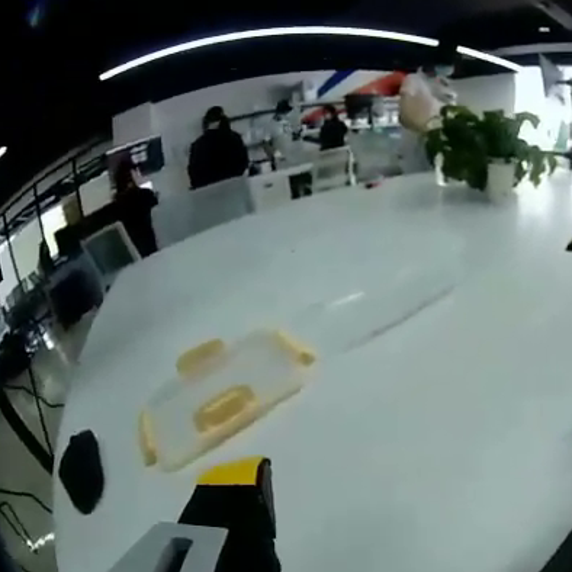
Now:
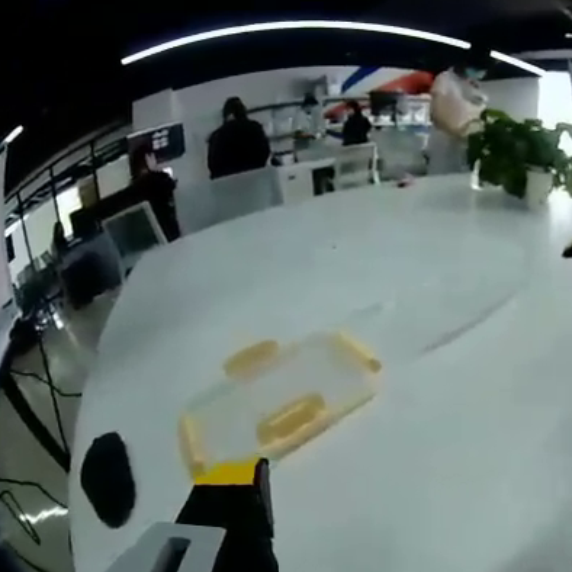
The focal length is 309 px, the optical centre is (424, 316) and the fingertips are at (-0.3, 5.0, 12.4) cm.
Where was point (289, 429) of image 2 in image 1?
[221, 418]
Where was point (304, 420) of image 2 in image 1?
[234, 411]
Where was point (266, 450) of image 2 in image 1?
[205, 438]
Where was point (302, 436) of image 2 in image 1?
[233, 426]
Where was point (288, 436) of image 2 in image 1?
[220, 425]
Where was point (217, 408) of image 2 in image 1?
[169, 403]
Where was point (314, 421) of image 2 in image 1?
[243, 413]
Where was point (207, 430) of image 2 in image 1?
[158, 422]
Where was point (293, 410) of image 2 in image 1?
[224, 401]
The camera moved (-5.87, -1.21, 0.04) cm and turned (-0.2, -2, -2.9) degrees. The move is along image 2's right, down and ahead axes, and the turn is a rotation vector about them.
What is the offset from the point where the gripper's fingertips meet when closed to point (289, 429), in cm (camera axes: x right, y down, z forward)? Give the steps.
Match in image 1: (221, 418)
Lens distortion: too large to triangulate
Depth ≈ 20.4 cm
Right of the camera ≈ -10.1 cm
Down from the camera ≈ 8.4 cm
Offset = (right, down, depth) - fingertips = (-10.1, 8.4, 20.4) - (-0.3, 5.0, 12.4) = (-9.8, 3.4, 8.0) cm
Is that point where the fingertips would close? no
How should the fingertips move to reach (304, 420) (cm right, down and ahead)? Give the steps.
Match in image 1: (234, 411)
Lens distortion: too large to triangulate
Depth ≈ 21.2 cm
Right of the camera ≈ -9.1 cm
Down from the camera ≈ 7.8 cm
Offset = (right, down, depth) - fingertips = (-9.1, 7.8, 21.2) - (-0.3, 5.0, 12.4) = (-8.8, 2.8, 8.8) cm
Is that point where the fingertips would close? no
